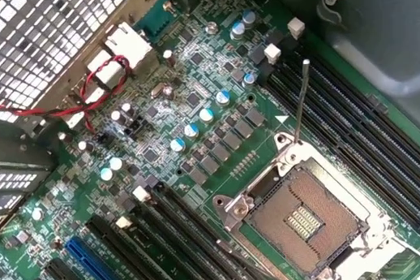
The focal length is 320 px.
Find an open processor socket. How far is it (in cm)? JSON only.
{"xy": [304, 218], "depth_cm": 20.5}
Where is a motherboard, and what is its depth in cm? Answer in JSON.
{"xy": [190, 149], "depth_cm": 21.1}
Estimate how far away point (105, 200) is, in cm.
21.6
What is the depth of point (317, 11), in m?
0.185
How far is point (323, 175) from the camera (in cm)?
20.3
